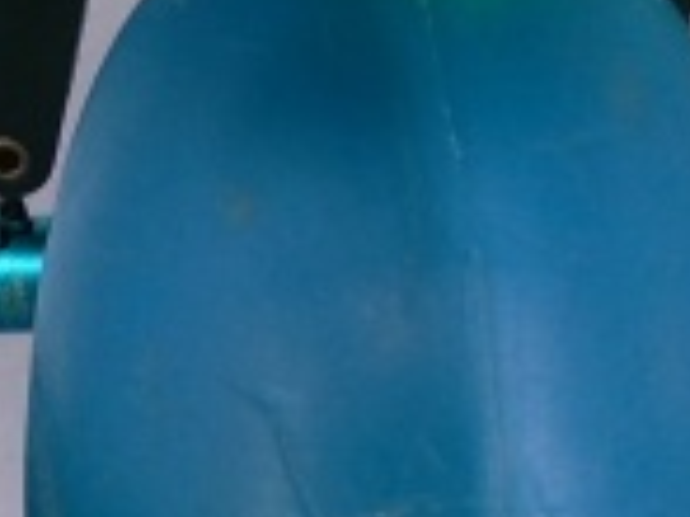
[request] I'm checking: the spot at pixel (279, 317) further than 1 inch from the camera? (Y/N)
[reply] Y
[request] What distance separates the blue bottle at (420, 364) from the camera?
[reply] 2.4 inches
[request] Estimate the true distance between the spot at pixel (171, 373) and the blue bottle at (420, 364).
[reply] 0.6 inches
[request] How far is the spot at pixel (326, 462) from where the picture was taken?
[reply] 2.4 inches
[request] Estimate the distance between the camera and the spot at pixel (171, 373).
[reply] 2.5 inches
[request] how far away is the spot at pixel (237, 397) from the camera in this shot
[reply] 2.4 inches
